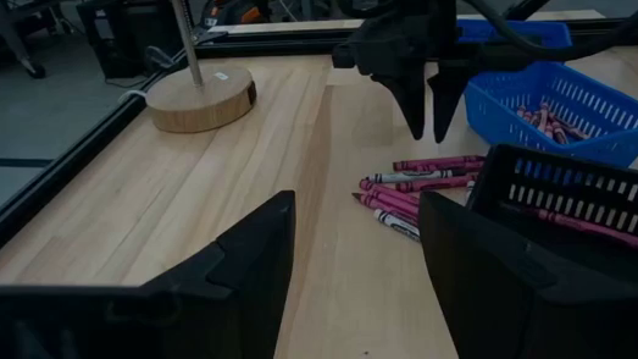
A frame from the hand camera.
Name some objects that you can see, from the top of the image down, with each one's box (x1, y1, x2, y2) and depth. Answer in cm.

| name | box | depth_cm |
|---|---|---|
| white crayon | [366, 170, 466, 183] | 36.9 |
| pink crayon | [365, 190, 418, 214] | 33.8 |
| pink crayon | [353, 193, 418, 226] | 34.5 |
| white crayon | [375, 209, 420, 242] | 32.8 |

